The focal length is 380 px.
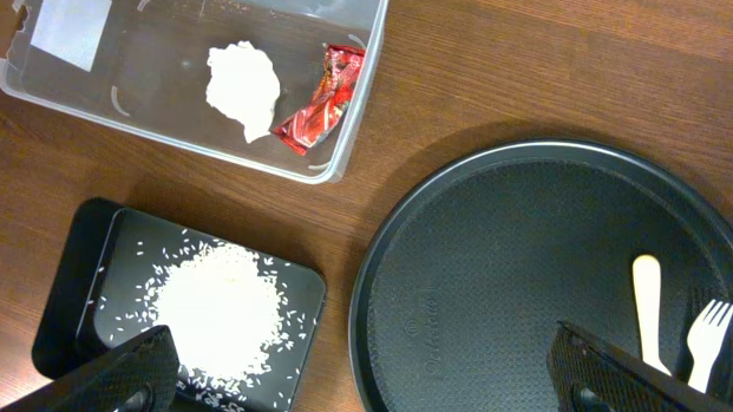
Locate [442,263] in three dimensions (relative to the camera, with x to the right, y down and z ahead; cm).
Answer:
(7.4, 5.7, 37.8)

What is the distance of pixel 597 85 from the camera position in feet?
1.236

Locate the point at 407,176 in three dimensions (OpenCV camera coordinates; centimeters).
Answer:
(4.2, -3.0, 39.2)

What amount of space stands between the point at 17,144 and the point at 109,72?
5.65 inches

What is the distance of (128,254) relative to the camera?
41.7 cm

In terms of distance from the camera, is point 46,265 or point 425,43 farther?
point 46,265

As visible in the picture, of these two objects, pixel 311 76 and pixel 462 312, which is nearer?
pixel 462 312

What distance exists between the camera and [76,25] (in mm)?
389

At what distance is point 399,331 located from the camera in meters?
0.378

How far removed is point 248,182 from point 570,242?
13.04 inches

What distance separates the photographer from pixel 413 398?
14.65 inches

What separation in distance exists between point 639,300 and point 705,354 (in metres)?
0.071

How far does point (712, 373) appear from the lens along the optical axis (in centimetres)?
34.2

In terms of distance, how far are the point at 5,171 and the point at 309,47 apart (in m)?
0.390

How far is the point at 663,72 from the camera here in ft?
1.214

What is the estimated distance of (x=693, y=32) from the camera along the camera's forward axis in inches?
14.56

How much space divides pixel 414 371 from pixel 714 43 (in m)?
0.430

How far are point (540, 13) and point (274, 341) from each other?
1.414 feet

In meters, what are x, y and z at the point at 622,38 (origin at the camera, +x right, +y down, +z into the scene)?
(0.254, -0.166, 0.377)

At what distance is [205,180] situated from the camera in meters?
0.418

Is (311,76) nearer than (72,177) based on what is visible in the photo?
Yes
